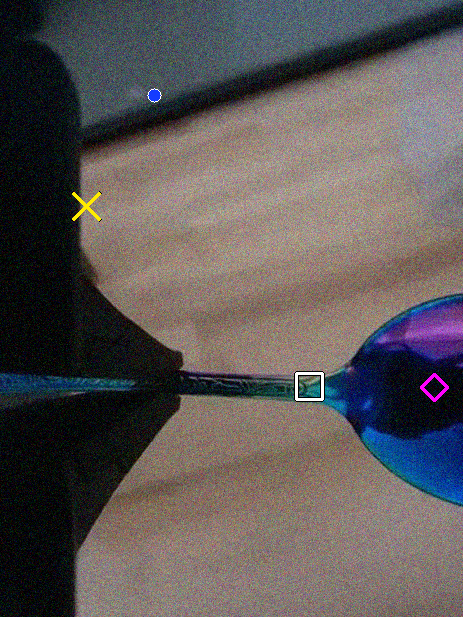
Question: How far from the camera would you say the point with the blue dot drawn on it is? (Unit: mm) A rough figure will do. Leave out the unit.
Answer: 497

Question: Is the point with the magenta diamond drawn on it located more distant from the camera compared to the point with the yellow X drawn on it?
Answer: Nope.

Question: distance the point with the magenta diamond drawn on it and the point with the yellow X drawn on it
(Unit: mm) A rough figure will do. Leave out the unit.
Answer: 445

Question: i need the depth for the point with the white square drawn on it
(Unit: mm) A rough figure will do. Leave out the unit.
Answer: 95

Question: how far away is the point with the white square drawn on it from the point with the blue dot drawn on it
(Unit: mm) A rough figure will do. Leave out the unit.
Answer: 489

